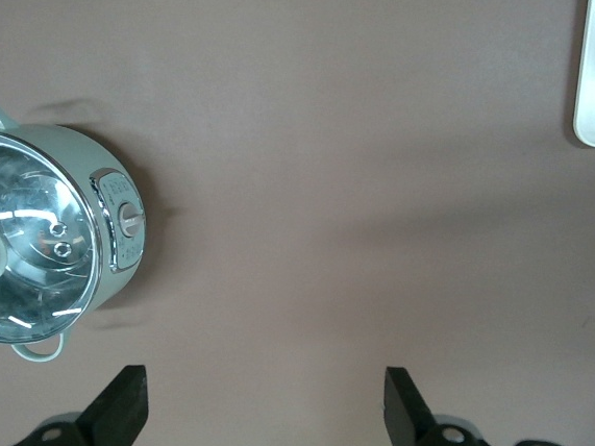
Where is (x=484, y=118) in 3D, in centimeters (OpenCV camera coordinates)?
(23.1, -13.0, 50.6)

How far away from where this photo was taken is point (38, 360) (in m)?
0.486

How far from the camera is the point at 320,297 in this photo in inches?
22.39

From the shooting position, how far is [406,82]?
0.501 meters

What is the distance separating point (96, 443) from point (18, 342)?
0.438m

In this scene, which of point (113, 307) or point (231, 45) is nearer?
point (231, 45)

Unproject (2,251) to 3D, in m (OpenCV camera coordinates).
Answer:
(-0.307, 0.030, 0.411)

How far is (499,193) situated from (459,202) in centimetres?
5.2

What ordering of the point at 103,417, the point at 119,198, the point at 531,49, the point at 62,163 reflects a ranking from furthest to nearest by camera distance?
the point at 531,49, the point at 119,198, the point at 62,163, the point at 103,417

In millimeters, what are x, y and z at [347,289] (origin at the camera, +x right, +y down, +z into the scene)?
(70, 93, 564)

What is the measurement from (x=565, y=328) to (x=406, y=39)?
0.449 m

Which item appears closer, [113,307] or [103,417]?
[103,417]

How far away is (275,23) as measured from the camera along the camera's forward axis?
0.492 meters

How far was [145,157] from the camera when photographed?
53.5cm

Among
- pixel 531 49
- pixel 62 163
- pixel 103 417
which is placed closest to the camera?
pixel 103 417

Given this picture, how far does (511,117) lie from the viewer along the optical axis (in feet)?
1.655

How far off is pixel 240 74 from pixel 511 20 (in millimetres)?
327

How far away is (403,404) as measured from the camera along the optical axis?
0.122 m

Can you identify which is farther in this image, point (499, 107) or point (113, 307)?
point (113, 307)

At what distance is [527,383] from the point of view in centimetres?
58.6

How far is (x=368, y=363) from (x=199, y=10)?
1.716 feet

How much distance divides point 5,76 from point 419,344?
0.666 meters

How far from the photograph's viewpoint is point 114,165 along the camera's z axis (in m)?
0.491
